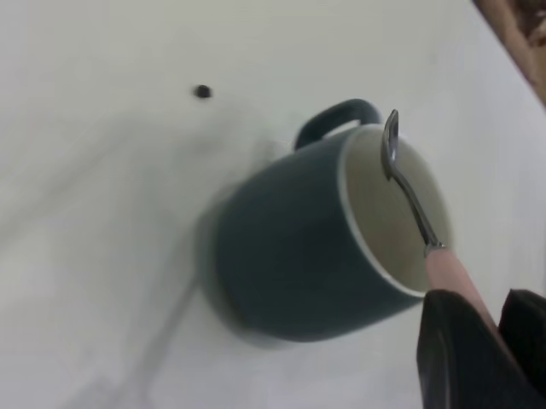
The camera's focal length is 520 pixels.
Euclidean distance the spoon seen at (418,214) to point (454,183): 257 millimetres
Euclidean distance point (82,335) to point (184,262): 59 millimetres
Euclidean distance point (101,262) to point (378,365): 182 millimetres
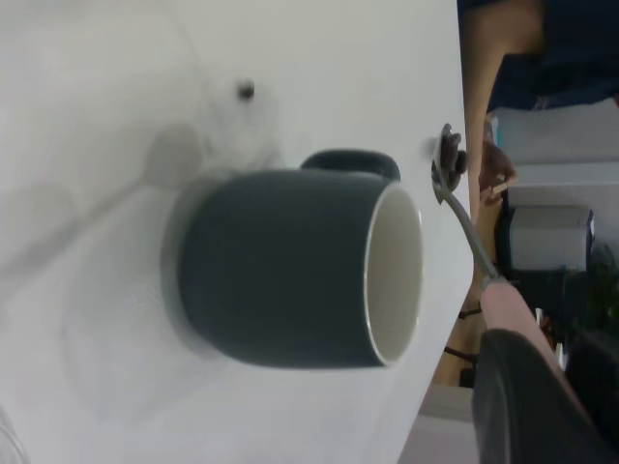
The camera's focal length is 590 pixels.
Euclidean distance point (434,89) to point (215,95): 411 millimetres
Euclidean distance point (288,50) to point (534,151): 1317 millimetres
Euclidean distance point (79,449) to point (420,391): 467 millimetres
